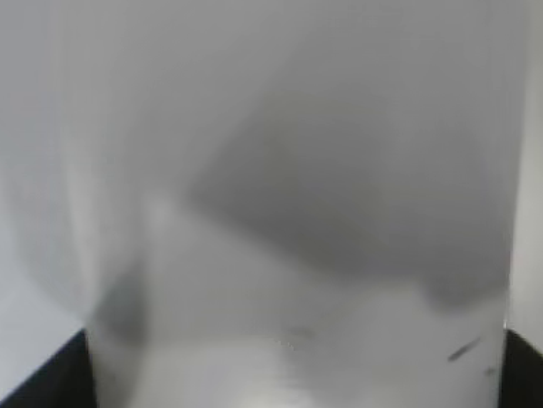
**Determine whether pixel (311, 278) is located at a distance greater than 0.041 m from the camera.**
yes

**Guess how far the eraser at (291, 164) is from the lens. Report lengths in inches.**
3.6 in.

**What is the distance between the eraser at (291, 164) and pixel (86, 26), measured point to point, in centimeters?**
Just about 3.2 cm.

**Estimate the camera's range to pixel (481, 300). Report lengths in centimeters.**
About 9.9 cm.

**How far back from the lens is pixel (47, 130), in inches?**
Roughly 6.1 in from the viewpoint.

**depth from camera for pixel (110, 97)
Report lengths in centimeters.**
9.4 cm from the camera.

